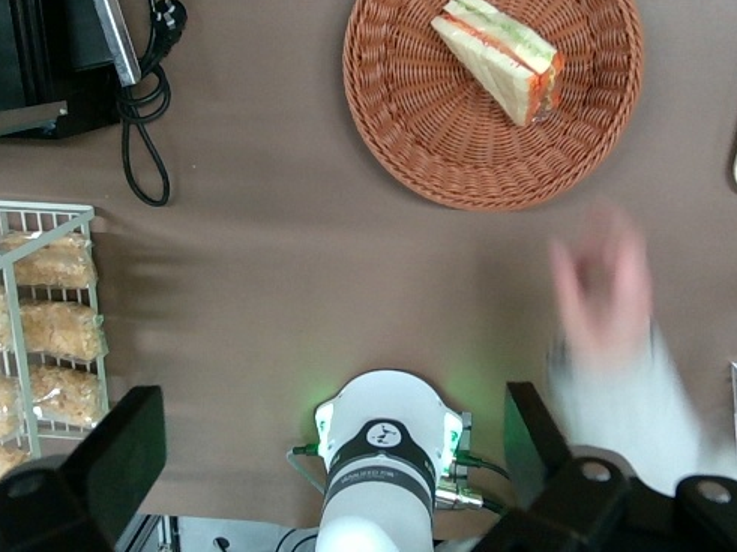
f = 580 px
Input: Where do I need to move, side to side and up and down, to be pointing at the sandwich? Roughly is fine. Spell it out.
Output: Ten centimetres right and twelve centimetres up
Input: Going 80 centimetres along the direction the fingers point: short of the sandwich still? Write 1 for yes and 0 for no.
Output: 0
